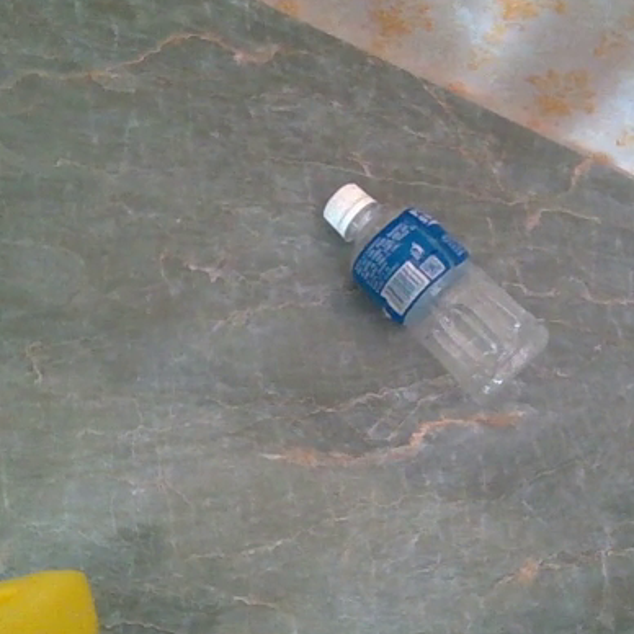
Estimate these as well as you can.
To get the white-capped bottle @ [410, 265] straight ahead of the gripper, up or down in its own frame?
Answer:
Down.
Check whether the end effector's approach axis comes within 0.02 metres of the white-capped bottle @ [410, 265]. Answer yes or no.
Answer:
No.
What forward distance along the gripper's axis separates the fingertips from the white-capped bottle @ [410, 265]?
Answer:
Roughly 29.3 centimetres.
